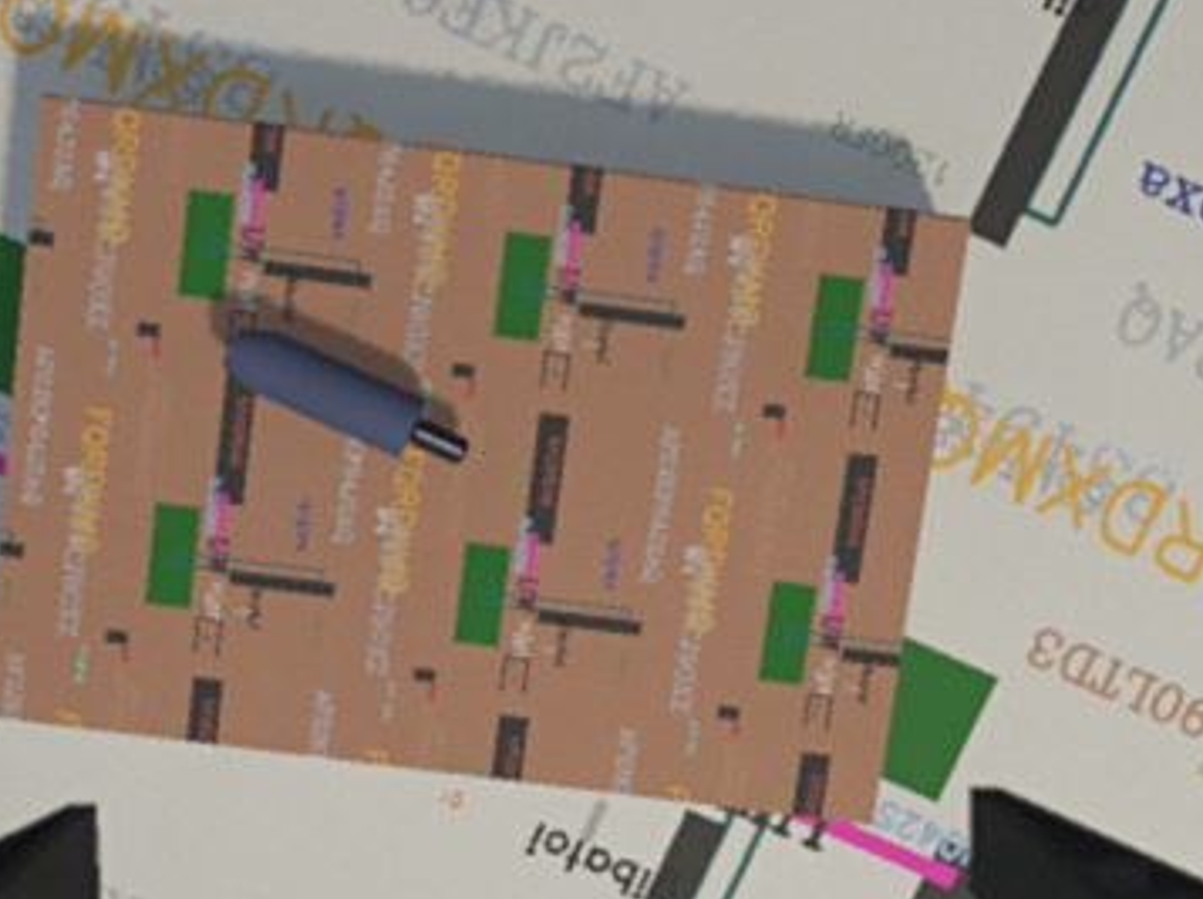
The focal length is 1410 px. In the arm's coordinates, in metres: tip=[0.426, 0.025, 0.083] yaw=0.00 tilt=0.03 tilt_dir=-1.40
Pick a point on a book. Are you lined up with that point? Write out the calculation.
Book: pixel (584, 520)
Spot straight below the gripper: (527, 601)
Error right in the picture: about 0.011 m
Error up in the picture: about 0.016 m
Picture right, in the arm's axes = (cos(yaw), sin(yaw)) = (cos(0.00), sin(0.00)) = (1.000, 0.000)
Picture up, in the arm's axes = (-sin(yaw), cos(yaw)) = (0.000, 1.000)
Move = error right * picture right + error up * picture up = 0.011 * (1.000, 0.000) + 0.016 * (0.000, 1.000) = (0.011, 0.016) m
Target = tip + move = (0.426, 0.025) + (0.011, 0.016) = (0.437, 0.041) m
Length of the move = sqrt(0.011^2 + 0.016^2) = 0.019 m
Lined up (within 0.02 m)? 0.019 < 0.02, so yes
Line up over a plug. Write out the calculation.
Plug: pixel (338, 395)
Spot straight below the gripper: (527, 601)
Error right in the picture: about -0.034 m
Error up in the picture: about 0.042 m
Picture right, in the arm's axes = (cos(yaw), sin(yaw)) = (cos(0.00), sin(0.00)) = (1.000, 0.000)
Picture up, in the arm's axes = (-sin(yaw), cos(yaw)) = (0.000, 1.000)
Move = error right * picture right + error up * picture up = -0.034 * (1.000, 0.000) + 0.042 * (0.000, 1.000) = (-0.034, 0.042) m
Target = tip + move = (0.426, 0.025) + (-0.034, 0.042) = (0.392, 0.067) m
Length of the move = sqrt((-0.034)^2 + 0.042^2) = 0.054 m
Lined up before moving (within 0.02 m)? 0.054 >= 0.02, so no
